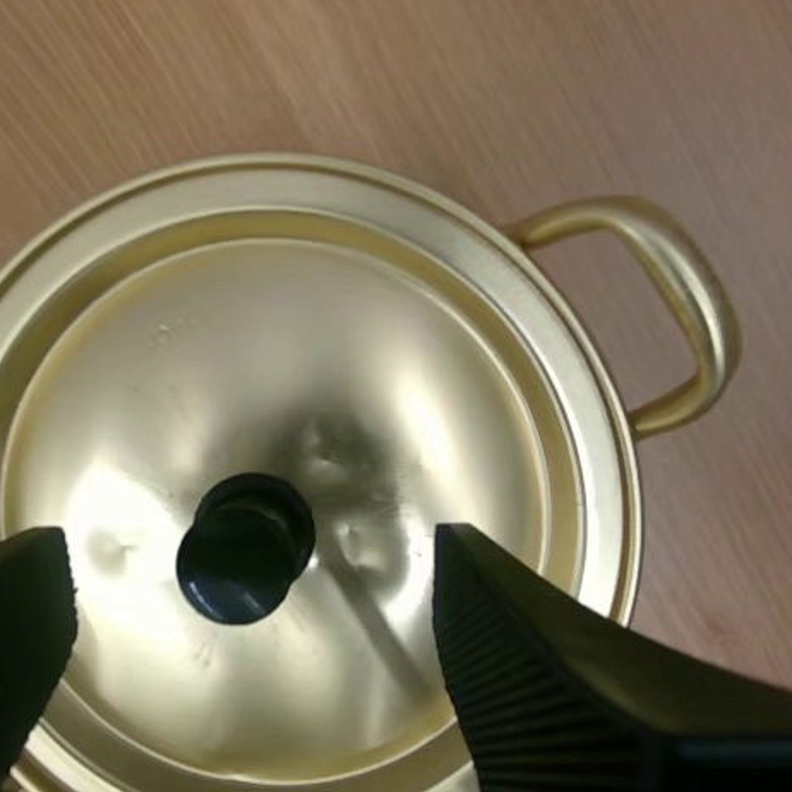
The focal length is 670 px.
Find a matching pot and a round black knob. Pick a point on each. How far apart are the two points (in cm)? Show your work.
Matching pot: at (705, 314), depth ~ 12.7 cm
Round black knob: at (247, 549), depth ~ 12.5 cm
Offset across the image ~ 9.8 cm
Depth offset = 12.7 - 12.5 = 0.2 cm
Total distance = sqrt(offset across the image**2 + depth offset**2) = sqrt(9.8**2 + 0.2**2) = 9.8 cm
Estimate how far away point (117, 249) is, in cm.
15.0
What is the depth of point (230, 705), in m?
0.156
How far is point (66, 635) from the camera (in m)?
0.115
